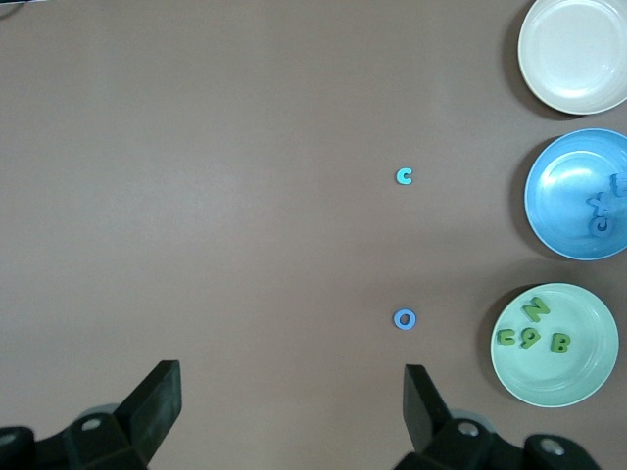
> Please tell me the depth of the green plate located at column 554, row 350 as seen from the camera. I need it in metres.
~0.596 metres
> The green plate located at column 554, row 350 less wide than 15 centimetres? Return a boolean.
false
